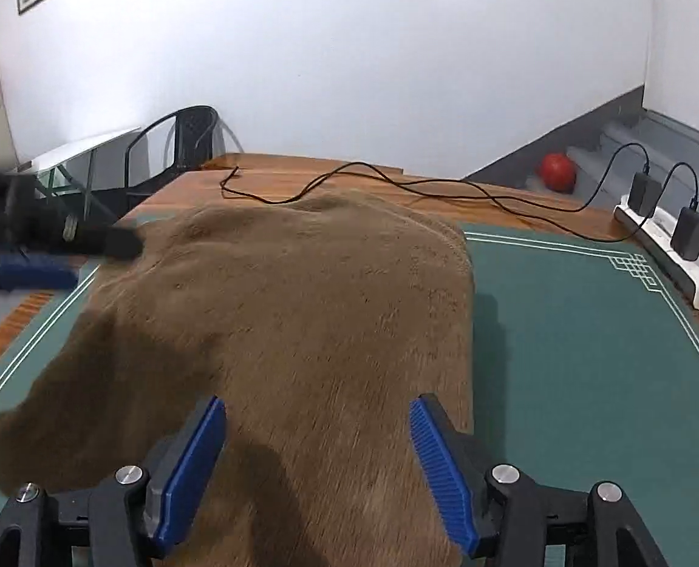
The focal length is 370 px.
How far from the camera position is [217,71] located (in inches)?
66.58

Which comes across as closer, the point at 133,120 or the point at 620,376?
the point at 620,376

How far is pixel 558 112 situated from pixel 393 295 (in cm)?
196.8

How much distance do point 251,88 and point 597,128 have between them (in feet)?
6.08

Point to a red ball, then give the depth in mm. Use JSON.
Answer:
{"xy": [558, 172], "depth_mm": 1567}

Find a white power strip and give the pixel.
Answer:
(676, 265)

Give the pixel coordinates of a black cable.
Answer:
(396, 181)

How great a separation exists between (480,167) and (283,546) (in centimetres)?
197.6

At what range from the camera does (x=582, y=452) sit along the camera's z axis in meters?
0.18

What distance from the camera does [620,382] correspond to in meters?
0.22

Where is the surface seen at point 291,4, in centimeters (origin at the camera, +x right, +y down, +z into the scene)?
(-24.7, -138.8, 145.8)

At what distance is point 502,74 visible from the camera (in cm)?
152.4

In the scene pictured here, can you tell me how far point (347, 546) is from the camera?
0.10 meters

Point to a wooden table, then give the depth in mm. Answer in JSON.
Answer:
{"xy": [473, 212], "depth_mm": 461}

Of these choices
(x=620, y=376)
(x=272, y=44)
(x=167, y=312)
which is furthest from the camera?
(x=272, y=44)

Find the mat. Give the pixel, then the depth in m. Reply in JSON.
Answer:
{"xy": [585, 362], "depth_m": 0.244}

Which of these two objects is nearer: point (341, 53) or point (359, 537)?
point (359, 537)

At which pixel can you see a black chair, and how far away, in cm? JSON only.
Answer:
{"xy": [178, 144], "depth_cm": 186.1}

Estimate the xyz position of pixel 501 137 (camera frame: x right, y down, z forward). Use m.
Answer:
(0.787, -0.747, 1.704)

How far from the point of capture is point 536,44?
1.40m

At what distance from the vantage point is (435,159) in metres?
1.82

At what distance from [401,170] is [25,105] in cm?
282.8

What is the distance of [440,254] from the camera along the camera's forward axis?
20.5cm
